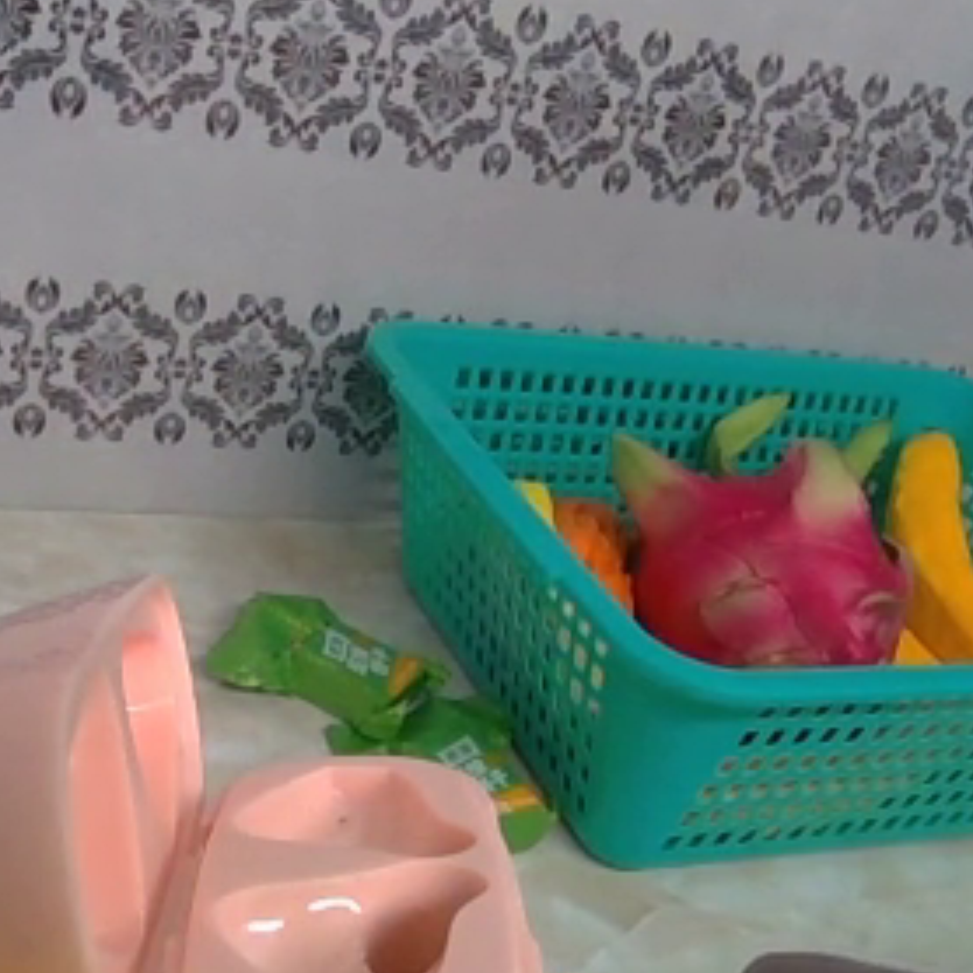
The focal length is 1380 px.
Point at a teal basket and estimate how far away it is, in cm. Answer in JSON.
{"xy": [673, 757], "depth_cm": 42.1}
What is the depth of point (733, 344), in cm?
66.9
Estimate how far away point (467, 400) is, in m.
0.60
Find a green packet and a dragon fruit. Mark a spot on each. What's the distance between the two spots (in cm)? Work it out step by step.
Green packet: at (292, 649), depth ~ 51.8 cm
Dragon fruit: at (768, 572), depth ~ 49.9 cm
Difference across the image ~ 17.6 cm
Depth difference = 51.8 - 49.9 = 1.9 cm
Total distance = sqrt(difference across the image**2 + depth difference**2) = sqrt(17.6**2 + 1.9**2) = 17.7 cm
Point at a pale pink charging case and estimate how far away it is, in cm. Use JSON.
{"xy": [330, 946], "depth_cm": 8.0}
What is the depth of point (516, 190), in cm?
59.1
